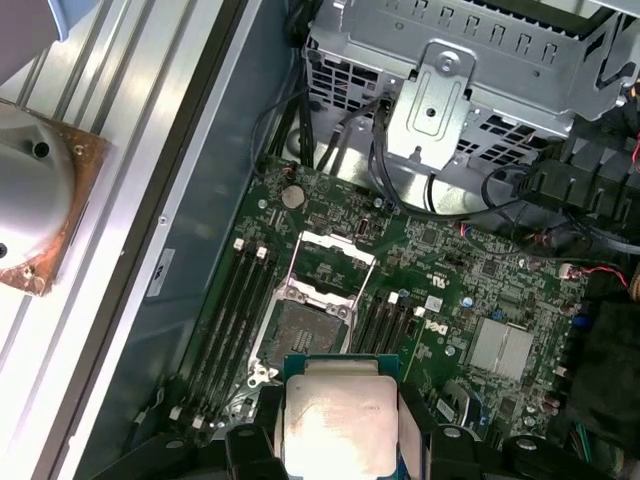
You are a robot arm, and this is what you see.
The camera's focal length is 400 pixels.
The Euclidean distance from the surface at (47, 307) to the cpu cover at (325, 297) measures 260 mm.
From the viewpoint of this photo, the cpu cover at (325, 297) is 330 mm away.
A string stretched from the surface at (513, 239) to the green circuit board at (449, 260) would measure 57 mm.
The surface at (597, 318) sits 310 mm from the camera.
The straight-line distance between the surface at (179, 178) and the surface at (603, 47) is 263 mm.
